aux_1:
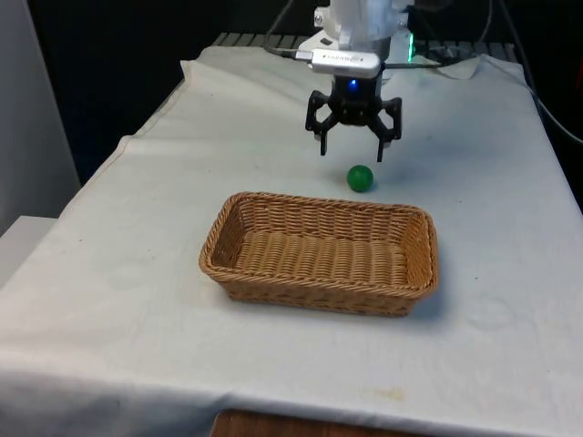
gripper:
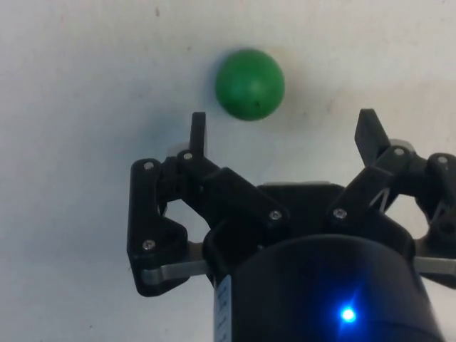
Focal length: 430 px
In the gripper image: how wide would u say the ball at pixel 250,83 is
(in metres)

0.044 metres

